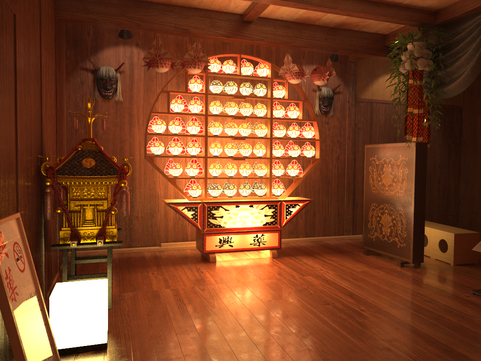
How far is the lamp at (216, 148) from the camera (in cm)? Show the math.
Endpoints: (211, 143), (220, 154)
Physical size ~ 14.4 cm
Size in pixels = sqrt((220 - 211)**2 + (154 - 143)**2) = 14 px
Focal length ~ 420 px
Depth = focal length * physical size / size in pixels = 420 * 14.4 / 14 = 432.0 cm
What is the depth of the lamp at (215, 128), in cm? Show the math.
Endpoints: (207, 128), (223, 128)
Physical size ~ 16.2 cm
Size in pixels = 223 - 207 = 16 px
Depth = focal length * physical size / size in pixels = 420 * 16.2 / 16 = 425.2 cm
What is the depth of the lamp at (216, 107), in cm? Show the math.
Endpoints: (209, 107), (223, 107)
Physical size ~ 15.0 cm
Size in pixels = 223 - 209 = 14 px
Depth = focal length * physical size / size in pixels = 420 * 15.0 / 14 = 450.0 cm
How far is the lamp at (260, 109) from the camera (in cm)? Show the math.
Endpoints: (259, 102), (259, 116)
Physical size ~ 15.6 cm
Size in pixels = 116 - 102 = 14 px
Depth = focal length * physical size / size in pixels = 420 * 15.6 / 14 = 468.0 cm
